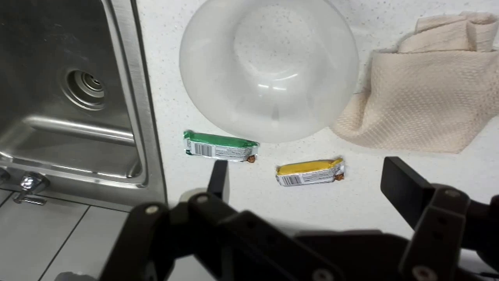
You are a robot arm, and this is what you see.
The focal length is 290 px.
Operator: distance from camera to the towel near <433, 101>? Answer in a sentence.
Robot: The camera sees the towel near <433, 101> at a depth of 39.8 cm.
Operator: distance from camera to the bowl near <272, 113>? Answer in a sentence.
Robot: The camera sees the bowl near <272, 113> at a depth of 42.3 cm.
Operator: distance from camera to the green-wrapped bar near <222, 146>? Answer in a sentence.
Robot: The camera sees the green-wrapped bar near <222, 146> at a depth of 50.0 cm.
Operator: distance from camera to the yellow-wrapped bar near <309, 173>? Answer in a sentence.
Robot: The camera sees the yellow-wrapped bar near <309, 173> at a depth of 50.1 cm.
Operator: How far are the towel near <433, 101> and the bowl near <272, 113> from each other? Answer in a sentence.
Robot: The distance separating the towel near <433, 101> and the bowl near <272, 113> is roughly 22.3 cm.
